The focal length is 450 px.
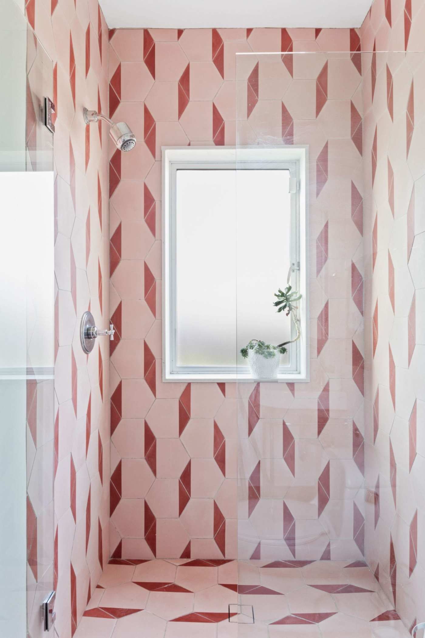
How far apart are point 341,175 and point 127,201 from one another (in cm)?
125

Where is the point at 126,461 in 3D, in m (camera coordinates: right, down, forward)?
(-0.41, 0.69, 2.16)

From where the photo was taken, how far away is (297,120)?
120 cm

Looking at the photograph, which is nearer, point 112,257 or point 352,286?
point 352,286

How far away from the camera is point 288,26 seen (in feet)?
6.98

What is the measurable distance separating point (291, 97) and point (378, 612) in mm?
1370

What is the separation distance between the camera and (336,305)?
1.21 metres

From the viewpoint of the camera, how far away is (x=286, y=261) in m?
1.21

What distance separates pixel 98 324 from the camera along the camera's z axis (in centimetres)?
196

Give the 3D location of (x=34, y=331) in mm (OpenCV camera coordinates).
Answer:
(-285, 20, 718)

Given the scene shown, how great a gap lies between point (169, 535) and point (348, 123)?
6.26 feet

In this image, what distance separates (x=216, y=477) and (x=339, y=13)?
2205 millimetres

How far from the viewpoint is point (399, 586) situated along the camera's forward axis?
1172 mm

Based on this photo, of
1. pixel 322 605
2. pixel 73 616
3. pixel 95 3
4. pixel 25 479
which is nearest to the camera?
pixel 25 479

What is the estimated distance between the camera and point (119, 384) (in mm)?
2168

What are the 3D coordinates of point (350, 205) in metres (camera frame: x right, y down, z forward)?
(0.37, -0.30, 1.20)

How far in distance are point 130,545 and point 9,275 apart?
1.89 meters

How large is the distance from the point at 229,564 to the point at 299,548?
1.05 m

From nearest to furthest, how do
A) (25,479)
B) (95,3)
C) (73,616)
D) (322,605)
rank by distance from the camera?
(25,479)
(322,605)
(73,616)
(95,3)

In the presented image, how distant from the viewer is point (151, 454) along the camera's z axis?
2158 millimetres

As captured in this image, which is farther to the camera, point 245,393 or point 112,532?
point 112,532

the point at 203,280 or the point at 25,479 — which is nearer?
the point at 25,479

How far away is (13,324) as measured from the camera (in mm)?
656
